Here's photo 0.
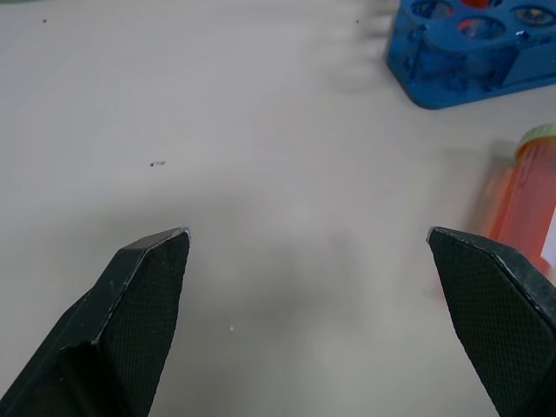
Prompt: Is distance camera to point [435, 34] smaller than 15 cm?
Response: no

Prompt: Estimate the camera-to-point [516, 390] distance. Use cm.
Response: about 6.5 cm

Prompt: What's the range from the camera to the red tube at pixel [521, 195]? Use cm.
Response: about 16.4 cm

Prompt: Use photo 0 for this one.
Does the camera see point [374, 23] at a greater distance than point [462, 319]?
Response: yes

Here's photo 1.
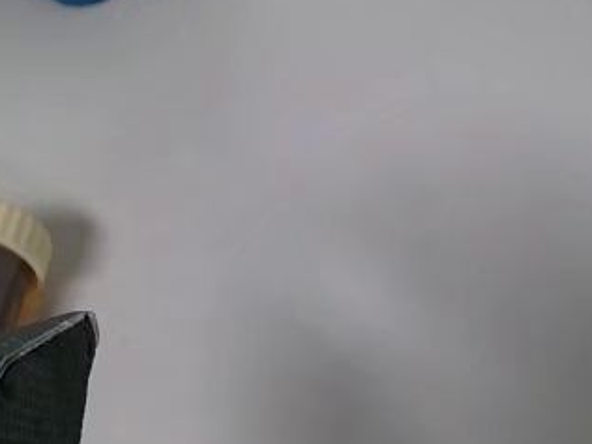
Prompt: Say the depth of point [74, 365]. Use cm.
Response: about 9.0 cm

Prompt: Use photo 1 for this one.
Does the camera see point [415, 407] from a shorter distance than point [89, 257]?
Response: yes

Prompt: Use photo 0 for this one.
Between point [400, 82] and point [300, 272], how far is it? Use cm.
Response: about 17.0 cm

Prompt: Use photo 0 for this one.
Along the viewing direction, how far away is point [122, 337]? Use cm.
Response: about 6.2 cm

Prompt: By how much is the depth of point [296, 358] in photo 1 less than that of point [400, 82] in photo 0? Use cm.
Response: 7.4 cm

